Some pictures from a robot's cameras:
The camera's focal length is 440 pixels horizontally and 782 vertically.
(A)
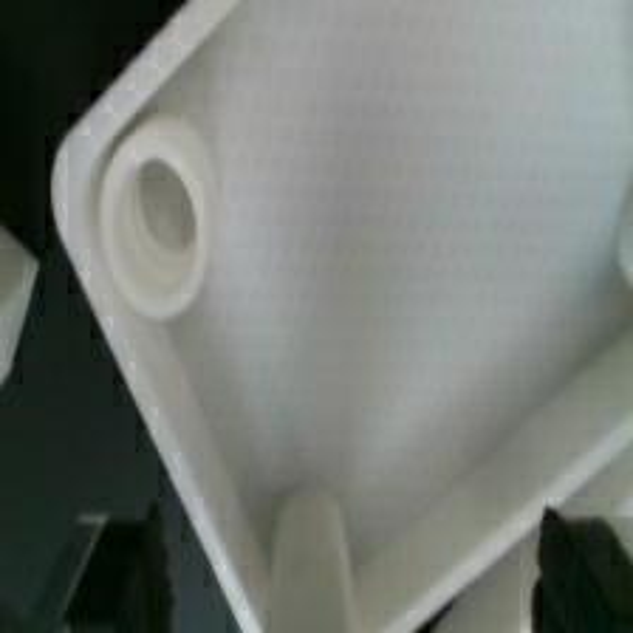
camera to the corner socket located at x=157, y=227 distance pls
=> approx. 0.167m
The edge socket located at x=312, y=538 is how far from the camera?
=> approx. 0.181m
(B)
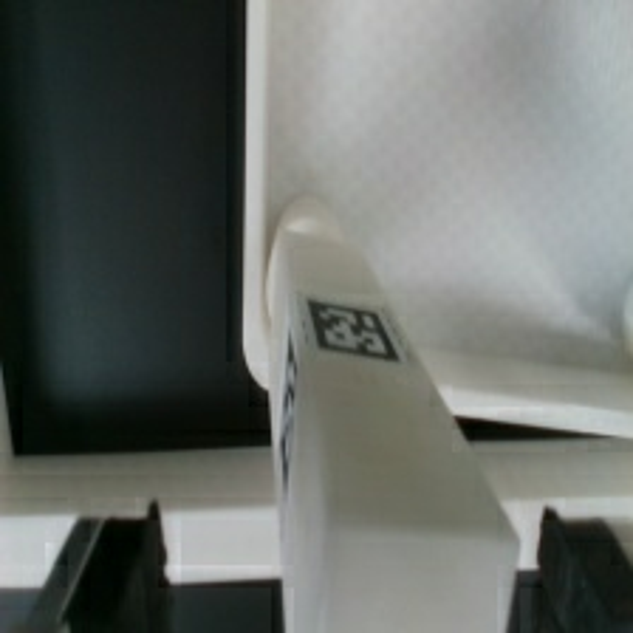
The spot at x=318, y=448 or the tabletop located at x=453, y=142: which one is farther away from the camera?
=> the tabletop located at x=453, y=142
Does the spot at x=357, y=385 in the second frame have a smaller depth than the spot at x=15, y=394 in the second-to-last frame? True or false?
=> true
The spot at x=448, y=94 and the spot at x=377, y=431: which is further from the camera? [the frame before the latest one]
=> the spot at x=377, y=431
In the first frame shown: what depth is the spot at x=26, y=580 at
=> approx. 0.199m
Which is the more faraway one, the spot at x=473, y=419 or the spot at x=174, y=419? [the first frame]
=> the spot at x=473, y=419
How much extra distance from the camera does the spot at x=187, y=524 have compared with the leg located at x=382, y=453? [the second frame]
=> approx. 0.116m
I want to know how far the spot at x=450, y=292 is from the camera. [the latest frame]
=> approx. 0.208m
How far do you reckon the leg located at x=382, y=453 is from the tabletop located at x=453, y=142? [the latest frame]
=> approx. 0.139m
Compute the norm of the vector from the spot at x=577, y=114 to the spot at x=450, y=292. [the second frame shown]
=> approx. 0.068m
